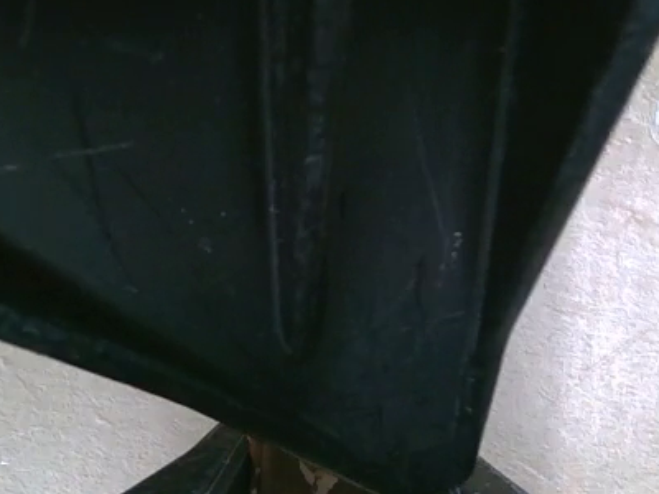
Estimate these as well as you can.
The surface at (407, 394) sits 8.2 cm from the camera.
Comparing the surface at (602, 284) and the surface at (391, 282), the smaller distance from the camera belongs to the surface at (391, 282).
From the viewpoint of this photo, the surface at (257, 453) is 11.0 cm away.
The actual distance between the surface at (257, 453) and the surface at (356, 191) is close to 5.7 cm.
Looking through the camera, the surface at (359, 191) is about 7.0 cm away.
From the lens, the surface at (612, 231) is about 16.0 cm away.
